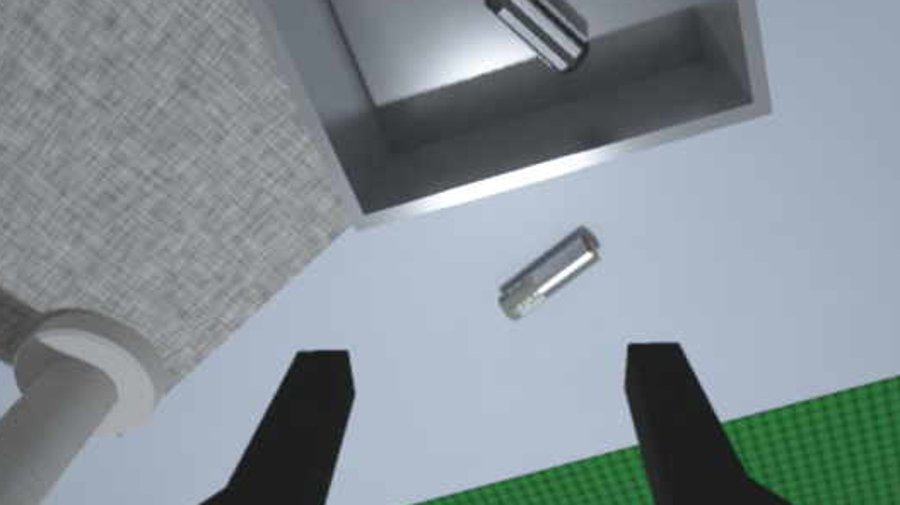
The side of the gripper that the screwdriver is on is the right.
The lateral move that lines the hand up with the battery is 33 mm to the right.
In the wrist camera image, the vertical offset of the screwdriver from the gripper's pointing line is 24 mm up.
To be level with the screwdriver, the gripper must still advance 220 mm.
